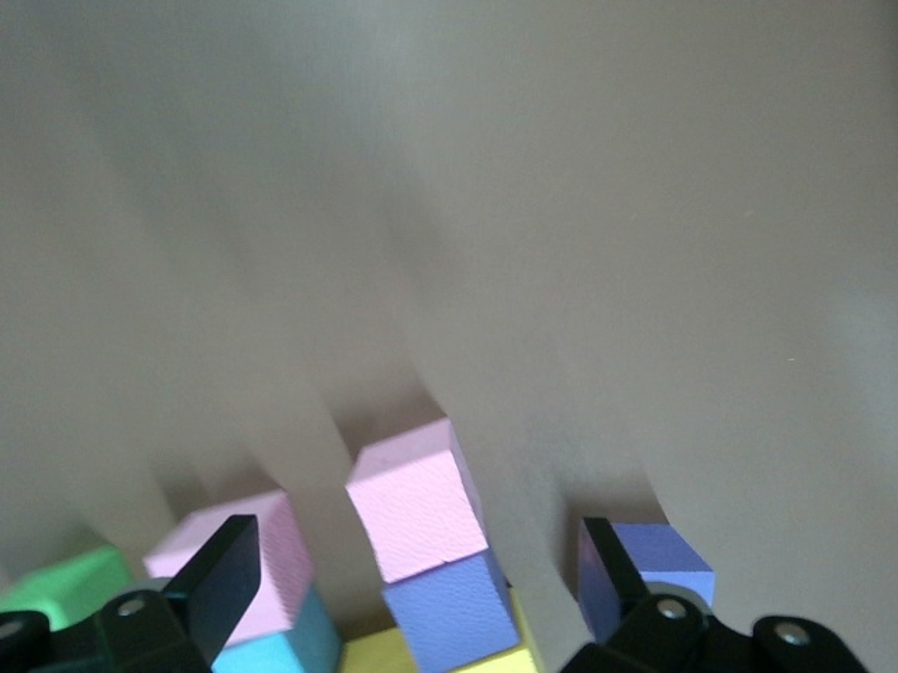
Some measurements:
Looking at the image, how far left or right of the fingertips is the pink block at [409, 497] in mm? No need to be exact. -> left by 14 millimeters
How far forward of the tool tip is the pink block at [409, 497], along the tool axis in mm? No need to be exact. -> about 123 millimeters
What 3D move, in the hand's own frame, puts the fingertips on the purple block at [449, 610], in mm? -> right by 8 millimeters, down by 98 millimeters, forward by 128 millimeters
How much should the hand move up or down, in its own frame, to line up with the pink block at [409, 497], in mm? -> down by 31 millimeters
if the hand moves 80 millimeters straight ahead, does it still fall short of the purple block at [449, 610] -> yes
